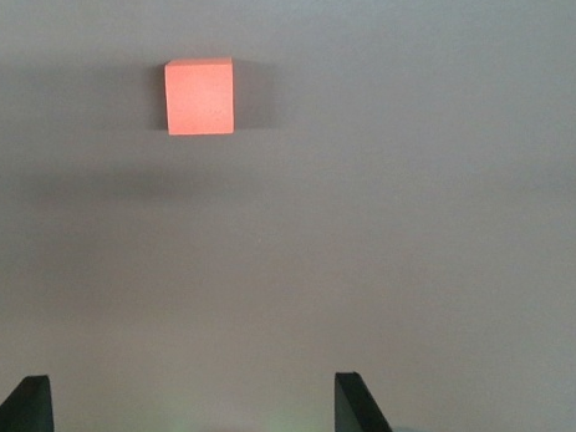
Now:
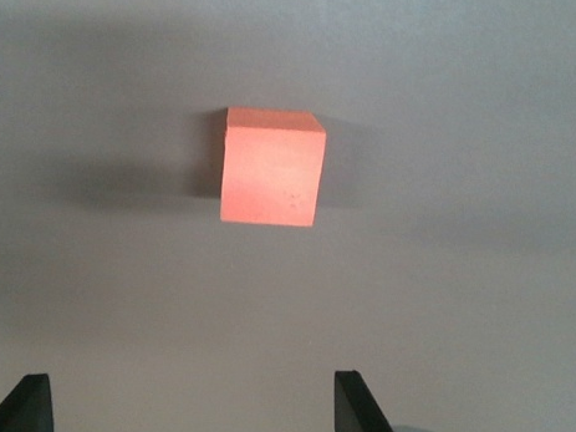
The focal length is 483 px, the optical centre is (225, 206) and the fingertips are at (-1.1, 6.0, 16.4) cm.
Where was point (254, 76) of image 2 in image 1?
[187, 36]
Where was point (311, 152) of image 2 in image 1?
[224, 78]
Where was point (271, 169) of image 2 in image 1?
[198, 94]
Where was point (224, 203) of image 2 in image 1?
[170, 123]
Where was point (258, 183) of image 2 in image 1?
[191, 106]
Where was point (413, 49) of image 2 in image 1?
[298, 4]
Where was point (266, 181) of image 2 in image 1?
[196, 103]
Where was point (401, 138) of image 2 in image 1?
[300, 70]
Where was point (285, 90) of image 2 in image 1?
[210, 43]
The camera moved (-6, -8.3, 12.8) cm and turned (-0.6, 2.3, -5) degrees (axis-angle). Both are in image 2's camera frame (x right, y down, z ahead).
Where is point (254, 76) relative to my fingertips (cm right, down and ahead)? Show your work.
Match in image 1: (187, 36)
Lens distortion: small
With the camera's turn undone = (187, 36) rotated by (0.6, -2.3, 5) degrees = (183, 26)
Parallax in x = 183 − 254 = -71 px
Pixels from centre = 183 − 225 = -42 px
Depth = (focal length × move right − pixels from centre × move ahead) ÷ parallax = (483 × (-6) − (-42) × 12.8) ÷ (-71) = (-2898 − (-537.6)) ÷ (-71) = -2360.4 ÷ (-71) = 33.2 cm
Right of the camera = (x − centre x) × depth ÷ focal length = (254 − 225) × 33.2 ÷ 483 = 2.0 cm
Down from the camera = (y − centre y) × depth ÷ focal length = (76 − 206) × 33.2 ÷ 483 = -8.9 cm
From the fingertips = (right, down, depth) − fingertips = (2.0, -8.9, 33.2) − (-1.1, 6.0, 16.4) = (3.1, -14.9, 16.8) cm
Would closing now pinch that exact spot? no
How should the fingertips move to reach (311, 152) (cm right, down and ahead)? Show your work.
Match in image 1: (224, 78)
Lens distortion: small
With the camera's turn undone = (224, 78) rotated by (0.6, -2.3, 5) degrees = (216, 72)
Parallax in x = 216 − 311 = -95 px
Pixels from centre = 216 − 225 = -9 px
Depth = (focal length × move right − pixels from centre × move ahead) ÷ parallax = (483 × (-6) − (-9) × 12.8) ÷ (-95) = (-2898 − (-115.2)) ÷ (-95) = -2782.8 ÷ (-95) = 29.3 cm
Right of the camera = (x − centre x) × depth ÷ focal length = (311 − 225) × 29.3 ÷ 483 = 5.2 cm
Down from the camera = (y − centre y) × depth ÷ focal length = (152 − 206) × 29.3 ÷ 483 = -3.3 cm
From the fingertips = (right, down, depth) − fingertips = (5.2, -3.3, 29.3) − (-1.1, 6.0, 16.4) = (6.3, -9.3, 12.9) cm
Would closing now pinch that exact spot? no
